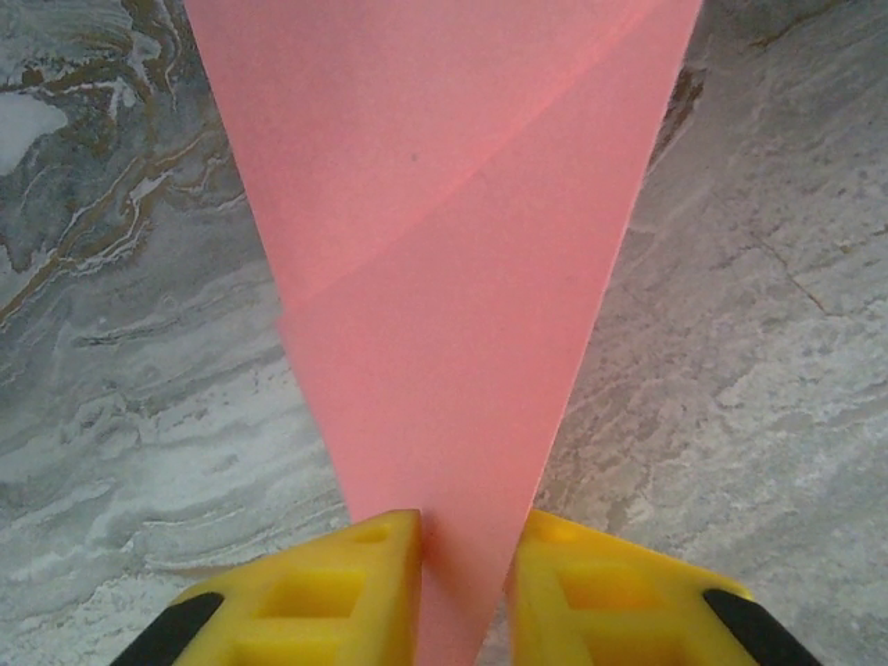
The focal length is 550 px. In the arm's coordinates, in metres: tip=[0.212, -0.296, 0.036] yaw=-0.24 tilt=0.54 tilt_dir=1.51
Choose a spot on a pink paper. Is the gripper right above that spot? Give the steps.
Pink paper: pixel (444, 250)
Spot straight below the gripper: (462, 527)
Offset right in the image ~ -0.004 m
Offset up in the image ~ 0.054 m
Image right, in the arm's axes = (cos(yaw), sin(yaw)) = (cos(-0.24), sin(-0.24)) = (0.971, -0.238)
Image up, in the arm's axes = (-sin(yaw), cos(yaw)) = (0.238, 0.971)
Move = offset right * image right + offset up * image up = -0.004 * (0.971, -0.238) + 0.054 * (0.238, 0.971) = (0.009, 0.053) m
Goal = tip + move = (0.212, -0.296) + (0.009, 0.053) = (0.221, -0.243) m
Distance to move = sqrt(0.009**2 + 0.053**2) = 0.054 m
Lined up (within 0.02 m)? 0.054 >= 0.02, so no
